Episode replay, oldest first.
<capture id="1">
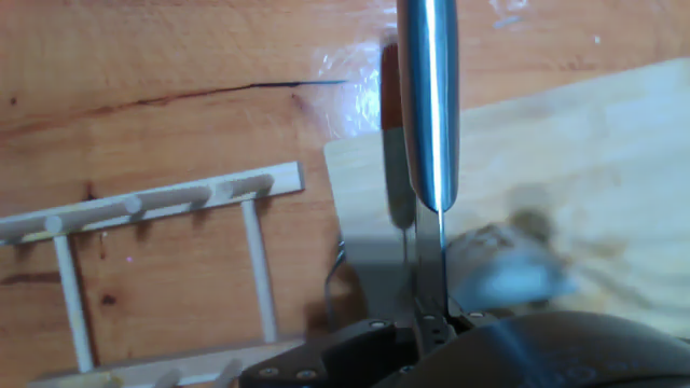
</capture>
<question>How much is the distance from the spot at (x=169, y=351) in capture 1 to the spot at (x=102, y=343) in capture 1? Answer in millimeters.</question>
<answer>Approximately 46mm</answer>
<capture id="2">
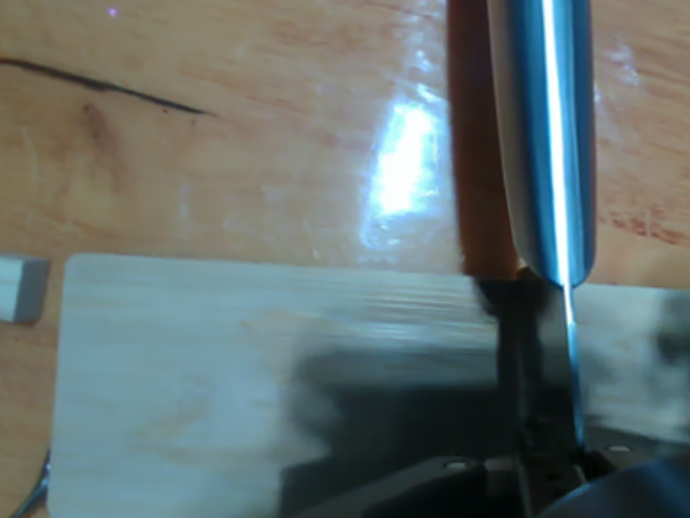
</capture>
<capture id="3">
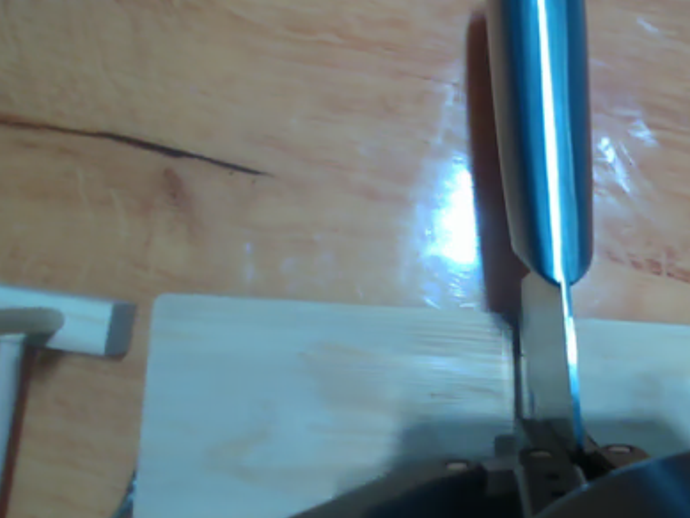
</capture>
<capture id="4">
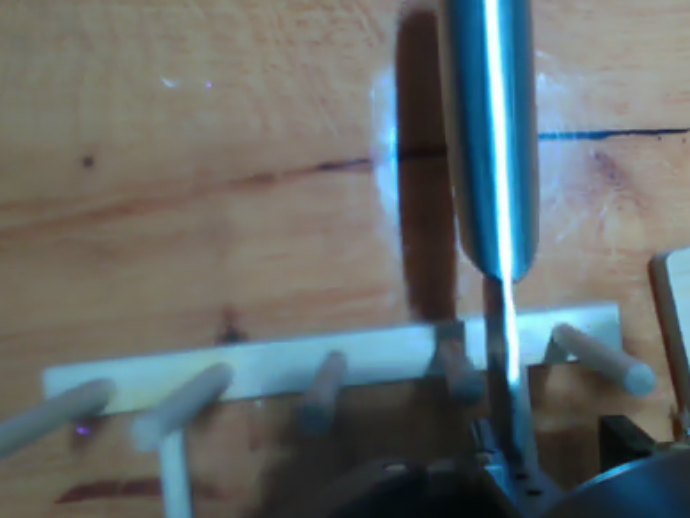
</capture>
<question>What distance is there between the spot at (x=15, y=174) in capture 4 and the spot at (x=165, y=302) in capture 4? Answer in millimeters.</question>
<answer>Approximately 75mm</answer>
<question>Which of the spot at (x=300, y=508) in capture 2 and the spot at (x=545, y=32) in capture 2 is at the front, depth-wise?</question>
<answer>The spot at (x=545, y=32) in capture 2</answer>
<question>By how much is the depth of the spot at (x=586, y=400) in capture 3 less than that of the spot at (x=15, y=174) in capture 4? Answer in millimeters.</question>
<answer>50mm</answer>
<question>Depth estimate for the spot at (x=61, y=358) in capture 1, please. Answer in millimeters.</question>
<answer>Approximately 331mm</answer>
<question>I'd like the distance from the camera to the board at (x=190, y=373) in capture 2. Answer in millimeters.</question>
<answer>Approximately 255mm</answer>
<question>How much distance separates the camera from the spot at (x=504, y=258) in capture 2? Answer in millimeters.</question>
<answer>Approximately 268mm</answer>
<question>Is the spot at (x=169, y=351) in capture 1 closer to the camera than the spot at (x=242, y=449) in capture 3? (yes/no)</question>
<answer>No</answer>
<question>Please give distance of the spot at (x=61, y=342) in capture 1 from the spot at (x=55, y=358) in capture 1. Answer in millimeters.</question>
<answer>Approximately 11mm</answer>
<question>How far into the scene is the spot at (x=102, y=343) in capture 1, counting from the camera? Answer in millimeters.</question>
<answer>Approximately 335mm</answer>
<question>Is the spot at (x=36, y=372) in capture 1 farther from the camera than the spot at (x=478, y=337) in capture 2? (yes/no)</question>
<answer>Yes</answer>
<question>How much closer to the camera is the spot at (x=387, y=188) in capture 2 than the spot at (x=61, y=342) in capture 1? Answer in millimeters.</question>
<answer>63mm</answer>
